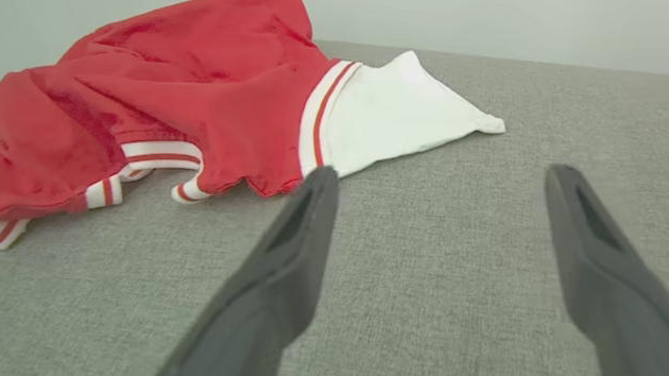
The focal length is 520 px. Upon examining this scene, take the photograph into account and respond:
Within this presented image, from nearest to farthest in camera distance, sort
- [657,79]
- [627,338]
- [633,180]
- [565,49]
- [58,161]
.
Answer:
[627,338] < [633,180] < [58,161] < [657,79] < [565,49]

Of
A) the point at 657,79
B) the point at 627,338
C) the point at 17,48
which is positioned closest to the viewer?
the point at 627,338

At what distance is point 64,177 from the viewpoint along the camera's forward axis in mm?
299

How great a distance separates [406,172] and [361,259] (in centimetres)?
6.9

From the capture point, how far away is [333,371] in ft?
0.691

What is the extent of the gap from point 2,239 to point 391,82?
248mm

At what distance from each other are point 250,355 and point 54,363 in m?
0.194

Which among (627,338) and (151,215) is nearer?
(627,338)

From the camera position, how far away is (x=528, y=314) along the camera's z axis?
0.215m

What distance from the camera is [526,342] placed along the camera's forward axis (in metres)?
0.206

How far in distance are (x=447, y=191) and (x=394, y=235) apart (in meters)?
0.043

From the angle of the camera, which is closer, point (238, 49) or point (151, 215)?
point (151, 215)

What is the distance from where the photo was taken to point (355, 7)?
2.092 ft

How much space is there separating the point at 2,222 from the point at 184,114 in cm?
10.0

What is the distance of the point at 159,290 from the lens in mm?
253

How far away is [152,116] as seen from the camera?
12.05 inches

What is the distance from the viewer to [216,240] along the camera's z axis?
27.3cm

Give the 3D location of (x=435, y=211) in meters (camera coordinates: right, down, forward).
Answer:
(0.053, 0.013, 0.267)

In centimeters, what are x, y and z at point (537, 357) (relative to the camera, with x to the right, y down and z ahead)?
(8.2, 6.9, 20.0)

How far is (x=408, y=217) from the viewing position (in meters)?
0.267

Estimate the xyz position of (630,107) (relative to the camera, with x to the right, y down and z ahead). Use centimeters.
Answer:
(21.5, -5.9, 34.3)

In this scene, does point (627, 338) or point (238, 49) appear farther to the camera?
point (238, 49)

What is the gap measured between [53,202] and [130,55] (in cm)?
14.0
